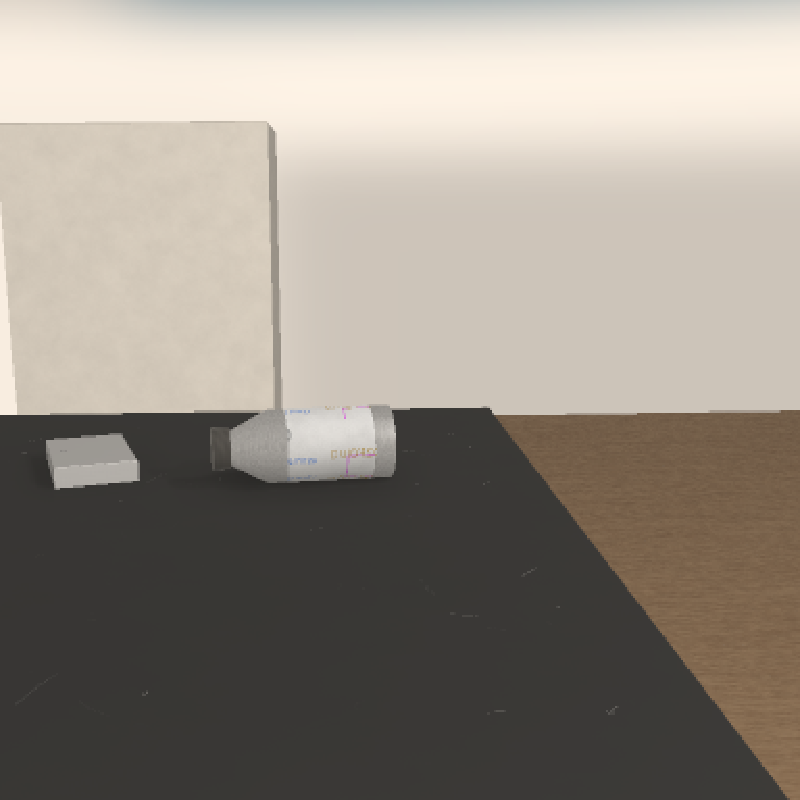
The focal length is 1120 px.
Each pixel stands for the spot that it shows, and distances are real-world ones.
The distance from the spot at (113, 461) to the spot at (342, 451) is 17.2 cm.
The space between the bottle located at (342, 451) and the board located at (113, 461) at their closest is 5.5 cm.
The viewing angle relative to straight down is 79°.
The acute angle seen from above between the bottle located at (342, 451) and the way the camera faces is 78°.
